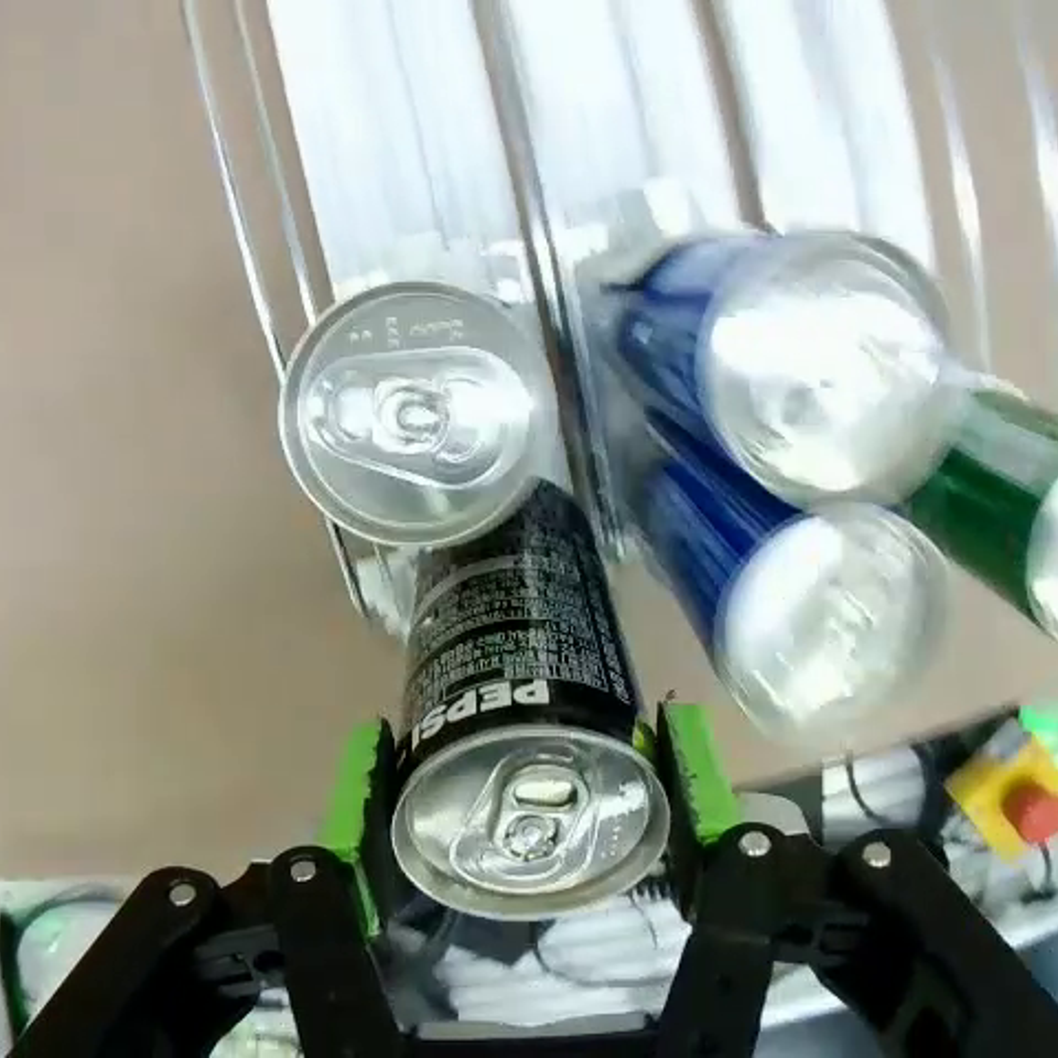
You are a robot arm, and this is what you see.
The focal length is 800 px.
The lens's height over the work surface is 272 millimeters.
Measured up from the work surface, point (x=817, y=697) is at 137 millimeters.
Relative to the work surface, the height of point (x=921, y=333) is 136 millimeters.
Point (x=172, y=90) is 0 millimeters above the work surface.
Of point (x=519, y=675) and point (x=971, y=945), point (x=971, y=945) is higher.
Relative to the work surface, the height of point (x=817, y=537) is 137 millimeters.
